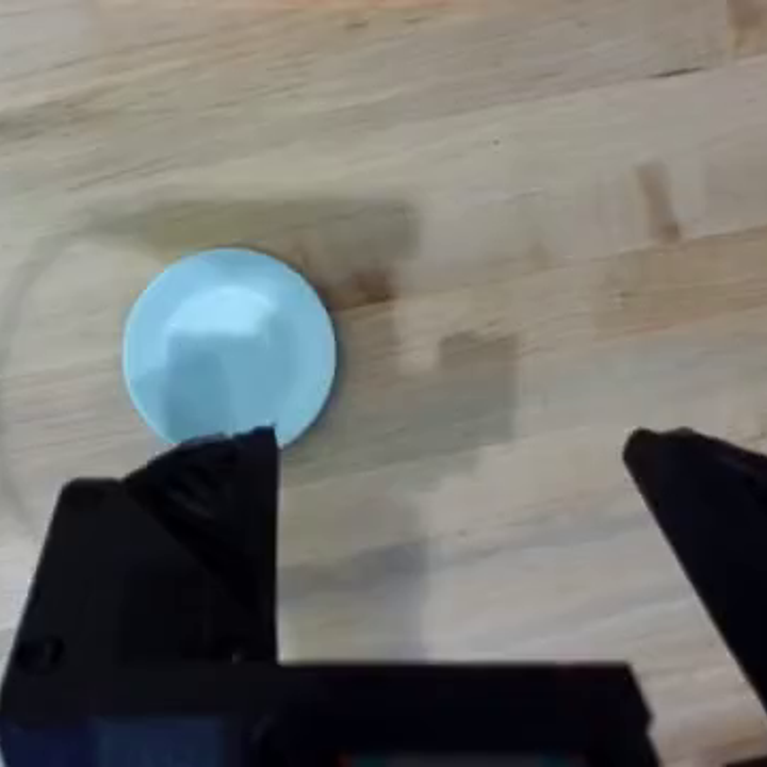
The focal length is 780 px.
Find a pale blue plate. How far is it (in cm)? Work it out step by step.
Position in the image: (229, 337)
Edges: (124, 344), (335, 348)
Size in the image = √((335 - 124)² + (348 - 344)²) = 211 px
Physical size ≈ 11.4 cm
Depth = focal length × physical size / size in the image = 780 × 11.4 / 211 = 42.1 cm
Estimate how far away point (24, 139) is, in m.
0.41
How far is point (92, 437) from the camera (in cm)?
43.0
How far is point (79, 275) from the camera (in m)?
0.42
